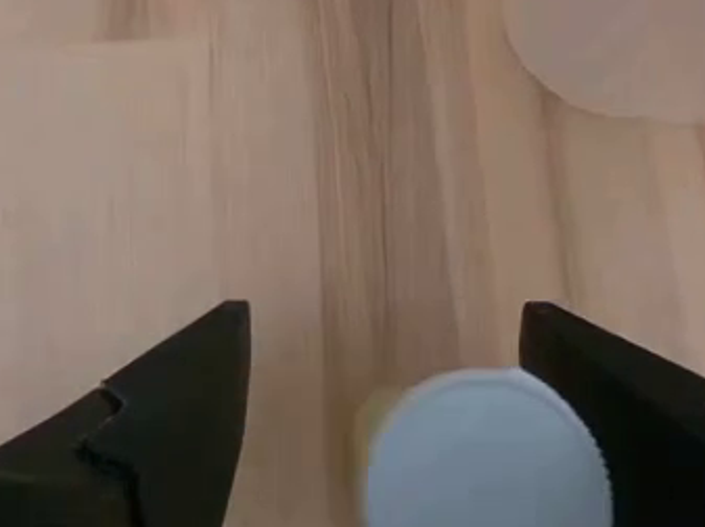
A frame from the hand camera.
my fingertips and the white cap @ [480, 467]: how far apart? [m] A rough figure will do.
0.04 metres
